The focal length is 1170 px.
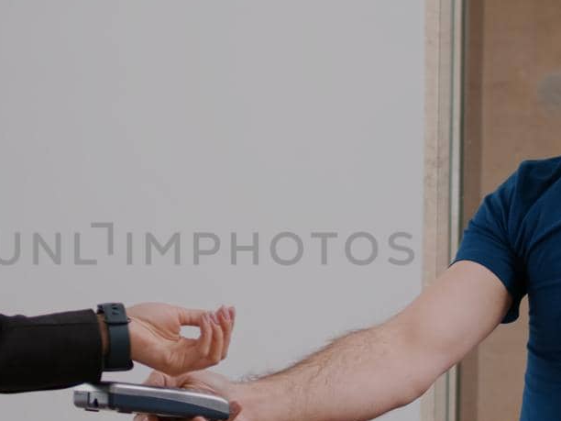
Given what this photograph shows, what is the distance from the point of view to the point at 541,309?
141 centimetres

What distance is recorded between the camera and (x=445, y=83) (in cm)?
220

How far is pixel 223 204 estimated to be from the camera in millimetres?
2300

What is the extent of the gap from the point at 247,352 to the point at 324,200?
0.33 meters

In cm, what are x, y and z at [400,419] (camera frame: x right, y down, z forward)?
(22, 39, 221)

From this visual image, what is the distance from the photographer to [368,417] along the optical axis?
154 centimetres

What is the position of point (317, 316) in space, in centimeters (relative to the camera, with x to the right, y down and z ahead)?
(7, 20, 225)

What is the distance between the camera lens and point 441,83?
7.18ft

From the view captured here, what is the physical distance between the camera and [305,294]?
2.25 meters

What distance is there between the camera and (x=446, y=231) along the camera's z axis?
221 centimetres

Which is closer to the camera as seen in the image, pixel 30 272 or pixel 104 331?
pixel 104 331

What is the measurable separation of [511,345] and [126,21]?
3.22ft

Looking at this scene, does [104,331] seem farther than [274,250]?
No

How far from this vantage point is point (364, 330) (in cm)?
160

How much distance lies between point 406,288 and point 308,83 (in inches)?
16.9

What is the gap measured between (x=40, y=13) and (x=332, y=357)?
1.16m

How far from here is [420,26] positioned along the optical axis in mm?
2186

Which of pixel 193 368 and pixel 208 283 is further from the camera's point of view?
pixel 208 283

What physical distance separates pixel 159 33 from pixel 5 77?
13.7 inches

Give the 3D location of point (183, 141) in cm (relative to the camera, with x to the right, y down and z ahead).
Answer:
(-19, -14, 232)

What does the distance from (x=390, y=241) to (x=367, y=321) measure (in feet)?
0.52
